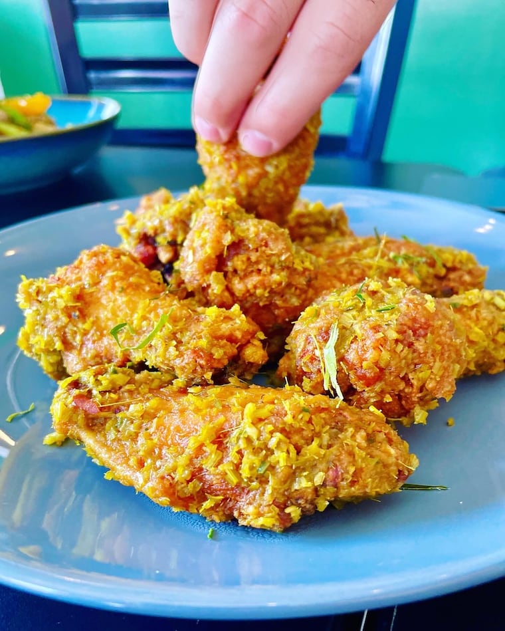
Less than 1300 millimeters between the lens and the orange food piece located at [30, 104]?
yes
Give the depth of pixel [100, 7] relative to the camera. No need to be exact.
Depth: 615 millimeters.
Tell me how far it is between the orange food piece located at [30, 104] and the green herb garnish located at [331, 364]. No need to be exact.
approx 371 millimeters
